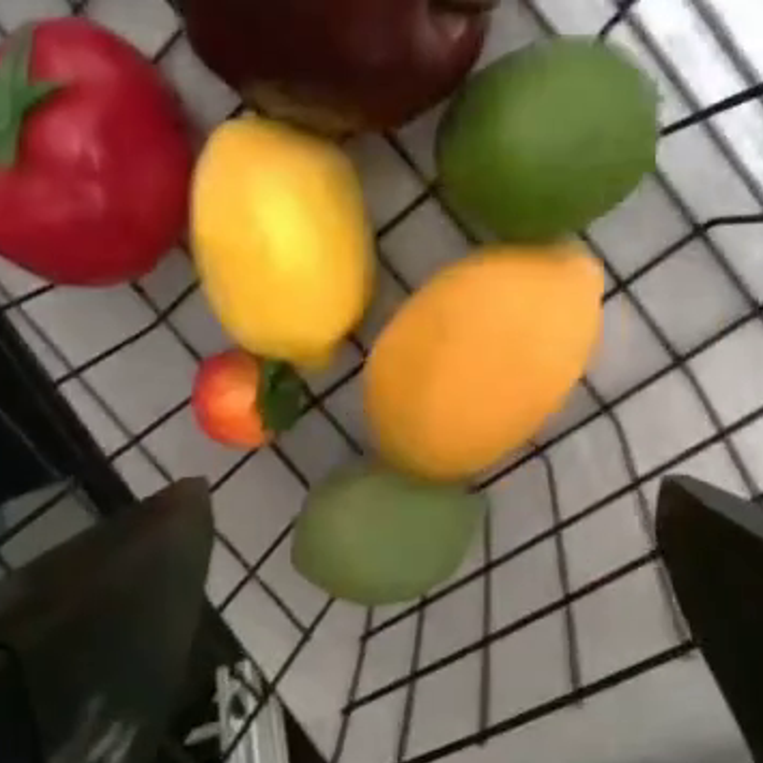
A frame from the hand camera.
**Question:** Is the width of the orange fruit seen at 482,355 smaller than 7.6 centimetres? Reply YES or NO.
**Answer:** YES

**Question:** If the fingers spread to 10 centimetres, is the lemon seen at 282,233 too wide for them? Reply YES or NO.
**Answer:** NO

**Question:** Looking at the picture, would you say the orange fruit seen at 482,355 is left or right of the lemon seen at 282,233?
**Answer:** right

